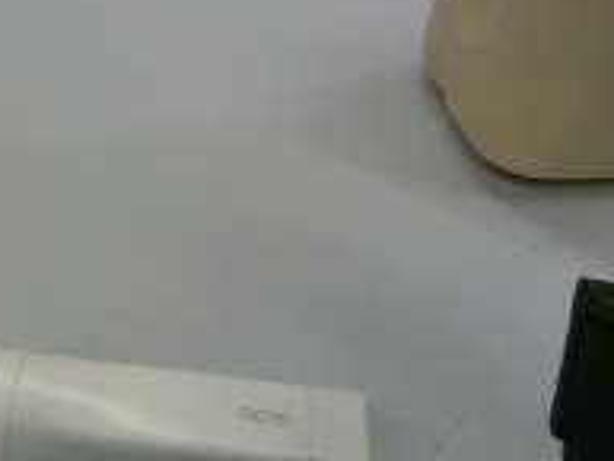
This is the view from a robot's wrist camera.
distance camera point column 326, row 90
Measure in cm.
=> 25.5 cm
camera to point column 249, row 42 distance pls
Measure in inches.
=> 10.7 in
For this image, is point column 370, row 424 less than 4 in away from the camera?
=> No
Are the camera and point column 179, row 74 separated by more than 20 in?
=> No
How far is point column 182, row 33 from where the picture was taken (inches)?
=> 10.7 in
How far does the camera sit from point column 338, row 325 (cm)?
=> 18.1 cm
